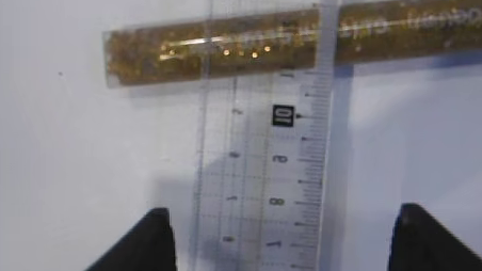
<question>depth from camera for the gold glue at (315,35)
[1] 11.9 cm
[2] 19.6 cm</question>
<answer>1</answer>
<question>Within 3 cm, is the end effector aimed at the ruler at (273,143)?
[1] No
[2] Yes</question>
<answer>2</answer>
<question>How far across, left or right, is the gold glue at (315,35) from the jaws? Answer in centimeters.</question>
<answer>0.9 cm to the right</answer>
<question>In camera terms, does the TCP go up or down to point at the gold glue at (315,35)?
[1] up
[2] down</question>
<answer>1</answer>
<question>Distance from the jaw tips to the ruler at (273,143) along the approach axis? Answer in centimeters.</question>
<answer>0.9 cm</answer>
